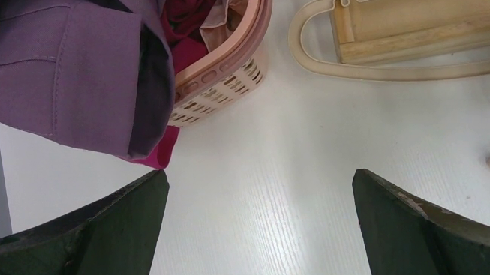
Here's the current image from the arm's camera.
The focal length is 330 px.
Query: Find the depth of the pink basket located at (x=213, y=82).
Result: About 8.8 in
Query: Where does the pink basket located at (x=213, y=82) sit, left or right, with respect to the gripper?
Result: Left
